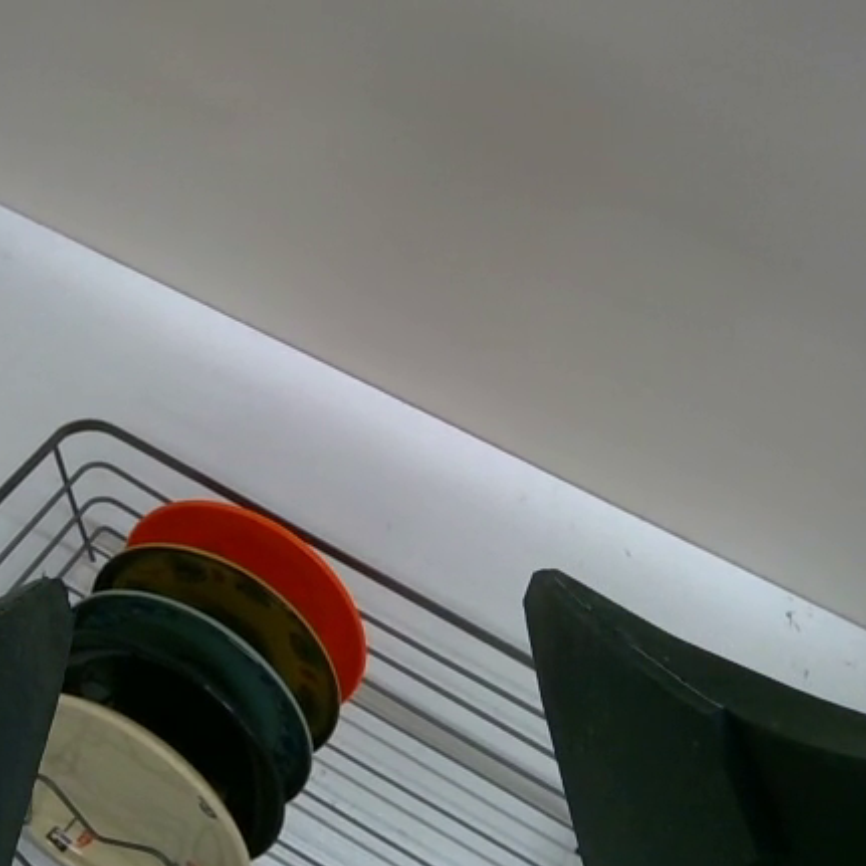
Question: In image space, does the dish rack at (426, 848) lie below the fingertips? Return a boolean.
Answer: true

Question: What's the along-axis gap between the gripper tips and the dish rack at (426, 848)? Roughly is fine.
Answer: 54 mm

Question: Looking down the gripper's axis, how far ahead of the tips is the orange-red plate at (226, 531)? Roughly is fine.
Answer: 160 mm

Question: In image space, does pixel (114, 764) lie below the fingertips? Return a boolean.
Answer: true

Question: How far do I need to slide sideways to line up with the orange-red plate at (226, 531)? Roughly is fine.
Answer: left: 44 mm

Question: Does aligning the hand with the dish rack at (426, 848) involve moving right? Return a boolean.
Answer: true

